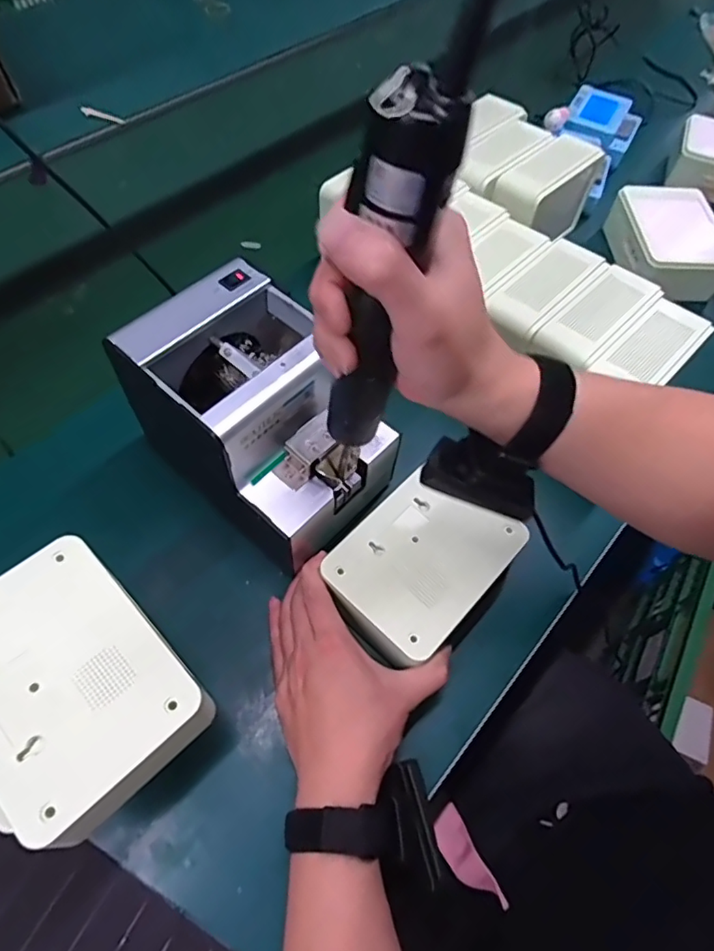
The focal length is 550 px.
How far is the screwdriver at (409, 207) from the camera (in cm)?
27.2
